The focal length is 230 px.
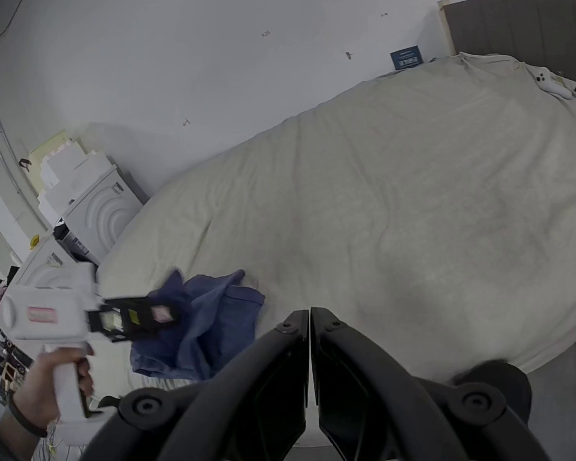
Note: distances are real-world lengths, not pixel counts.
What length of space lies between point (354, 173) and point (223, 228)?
1.030 ft

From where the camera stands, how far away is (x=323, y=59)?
945 millimetres

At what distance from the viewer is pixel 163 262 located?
55.9 cm

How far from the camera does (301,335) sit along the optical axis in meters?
0.09

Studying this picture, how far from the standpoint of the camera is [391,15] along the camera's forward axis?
73.7 centimetres

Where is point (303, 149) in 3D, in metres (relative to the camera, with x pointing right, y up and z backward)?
(0.042, 0.230, -0.630)

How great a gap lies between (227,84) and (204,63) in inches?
7.24

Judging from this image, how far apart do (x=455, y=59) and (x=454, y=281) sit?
3.598ft

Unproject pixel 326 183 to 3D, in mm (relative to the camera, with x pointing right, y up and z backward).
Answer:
(77, 94, -449)

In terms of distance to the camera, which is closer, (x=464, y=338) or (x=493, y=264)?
(x=464, y=338)

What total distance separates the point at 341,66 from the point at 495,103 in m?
0.86

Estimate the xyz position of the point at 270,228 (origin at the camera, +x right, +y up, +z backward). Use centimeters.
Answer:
(-3.4, 0.4, -43.9)

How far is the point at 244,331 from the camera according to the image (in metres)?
0.29

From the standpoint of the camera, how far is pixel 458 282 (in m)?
0.20

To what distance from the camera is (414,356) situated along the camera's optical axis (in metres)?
0.18

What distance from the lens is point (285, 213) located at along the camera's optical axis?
0.45m

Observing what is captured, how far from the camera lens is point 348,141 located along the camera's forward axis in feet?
1.77

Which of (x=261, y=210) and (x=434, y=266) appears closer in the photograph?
(x=434, y=266)

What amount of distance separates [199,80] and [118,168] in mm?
921

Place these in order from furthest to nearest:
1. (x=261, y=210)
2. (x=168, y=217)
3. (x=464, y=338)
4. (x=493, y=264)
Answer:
(x=168, y=217), (x=261, y=210), (x=493, y=264), (x=464, y=338)

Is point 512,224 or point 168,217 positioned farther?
point 168,217

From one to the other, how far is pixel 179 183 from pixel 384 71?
1.25 meters

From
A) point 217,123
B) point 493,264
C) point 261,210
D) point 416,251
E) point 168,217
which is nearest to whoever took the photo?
point 493,264
